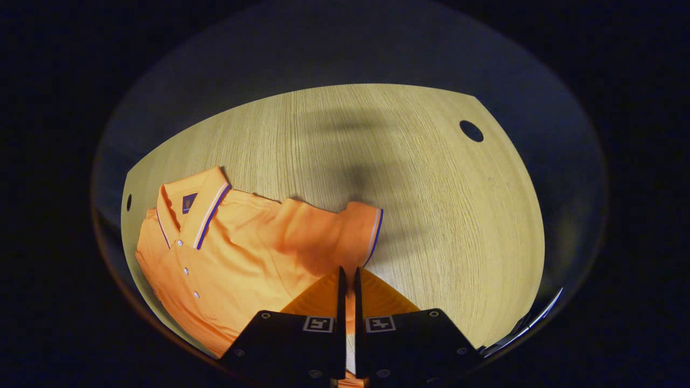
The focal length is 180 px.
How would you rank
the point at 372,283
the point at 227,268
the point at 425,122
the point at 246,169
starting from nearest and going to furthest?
the point at 372,283, the point at 227,268, the point at 246,169, the point at 425,122

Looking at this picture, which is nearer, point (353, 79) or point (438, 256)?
point (438, 256)

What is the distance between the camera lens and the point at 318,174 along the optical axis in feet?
0.645

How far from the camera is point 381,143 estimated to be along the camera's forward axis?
0.211 m

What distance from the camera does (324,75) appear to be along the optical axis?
219 mm

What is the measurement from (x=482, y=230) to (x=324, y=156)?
0.783ft

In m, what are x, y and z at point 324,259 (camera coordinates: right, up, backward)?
(-0.020, -0.066, -0.156)

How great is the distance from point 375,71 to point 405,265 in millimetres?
337

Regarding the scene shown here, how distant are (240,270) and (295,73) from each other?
0.327 meters

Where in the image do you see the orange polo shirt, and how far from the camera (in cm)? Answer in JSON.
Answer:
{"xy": [237, 253], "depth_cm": 15.9}

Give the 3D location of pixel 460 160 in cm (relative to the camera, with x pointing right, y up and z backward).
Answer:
(16.8, 6.4, -20.7)

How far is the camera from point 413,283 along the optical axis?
15.9 centimetres

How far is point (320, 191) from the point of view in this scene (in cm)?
19.0

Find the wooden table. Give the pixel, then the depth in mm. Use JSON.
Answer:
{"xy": [431, 215], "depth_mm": 183}

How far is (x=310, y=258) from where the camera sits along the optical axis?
6.17 inches

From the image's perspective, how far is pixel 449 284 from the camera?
15.6 centimetres

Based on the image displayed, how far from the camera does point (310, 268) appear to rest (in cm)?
15.3

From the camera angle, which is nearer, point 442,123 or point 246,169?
point 246,169

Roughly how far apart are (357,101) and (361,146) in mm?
106
